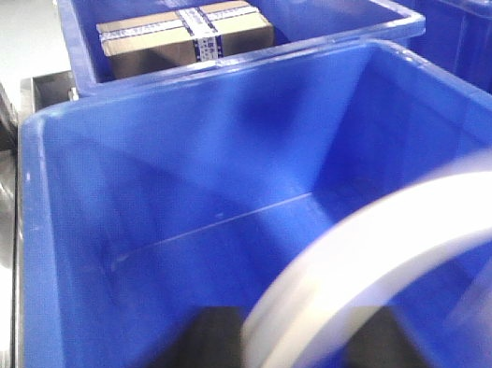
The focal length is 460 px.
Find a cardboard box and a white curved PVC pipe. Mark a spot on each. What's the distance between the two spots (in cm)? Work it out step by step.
Cardboard box: at (169, 39), depth ≈ 65.8 cm
White curved PVC pipe: at (414, 229), depth ≈ 15.8 cm
Difference in the image plane ≈ 32.1 cm
Depth difference = 65.8 - 15.8 = 50.0 cm
Total distance = √(difference in the image plane² + depth difference²) = √(32.1² + 50.0²) = 59.4 cm
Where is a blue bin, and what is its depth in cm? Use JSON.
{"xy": [169, 205], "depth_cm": 43.4}
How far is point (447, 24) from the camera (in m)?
0.595
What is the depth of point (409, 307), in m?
0.397
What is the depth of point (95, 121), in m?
0.365
